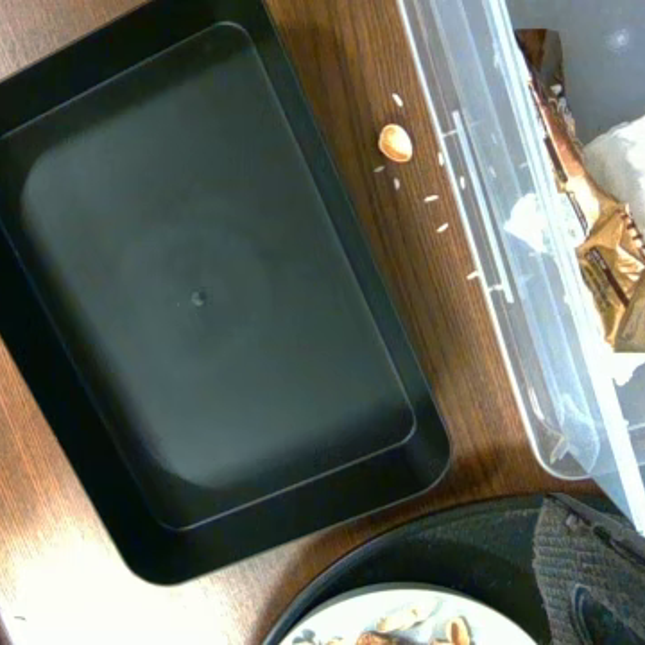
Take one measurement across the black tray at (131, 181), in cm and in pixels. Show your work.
Real size ≈ 27.6 cm
Edge pixels: (70, 47), (291, 538)
Size in pixels = sqrt((291 - 70)^2 + (538 - 47)^2) = 538 px
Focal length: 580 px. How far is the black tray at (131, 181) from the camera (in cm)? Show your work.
Distance = focal length * real size / size in pixels = 580 * 27.6 / 538 = 29.8 cm
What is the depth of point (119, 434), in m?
0.344
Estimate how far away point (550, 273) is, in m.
0.246
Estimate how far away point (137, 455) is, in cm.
34.6
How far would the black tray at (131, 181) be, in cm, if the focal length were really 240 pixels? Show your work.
Distance = focal length * real size / size in pixels = 240 * 27.6 / 538 = 12.3 cm
